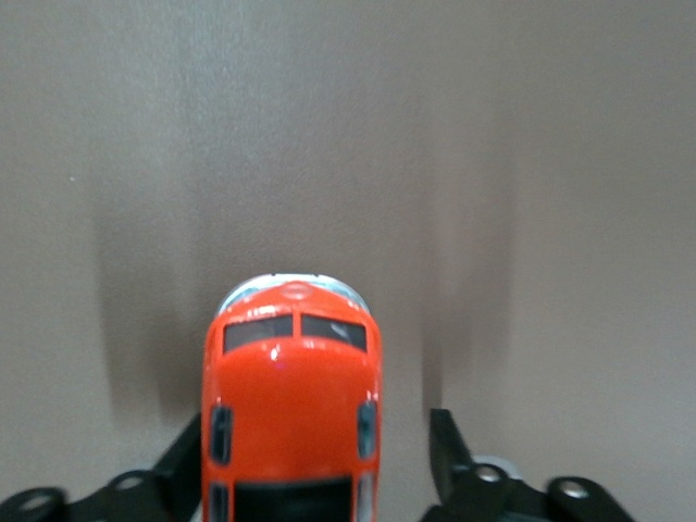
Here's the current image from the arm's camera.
When you look at this picture and think about how far things are from the camera, which would you say is nearer, the bus at pixel (291, 404) or pixel (547, 145)?
the bus at pixel (291, 404)

what is distance of pixel (197, 404) to the camera
Round it. Write numbers in words.
fourteen centimetres

At what distance from the camera does pixel (21, 190) appear? Round it. Write numbers in words.
thirteen centimetres

Is pixel (307, 465) nearer to the camera than pixel (389, 462), or the other way round?
pixel (307, 465)

How much distance separates the camera from pixel (277, 434)? Round it. Write numbers in words.
ten centimetres

What's the range from the camera to pixel (599, 505)? Round it. Write numbers in words.
nine centimetres

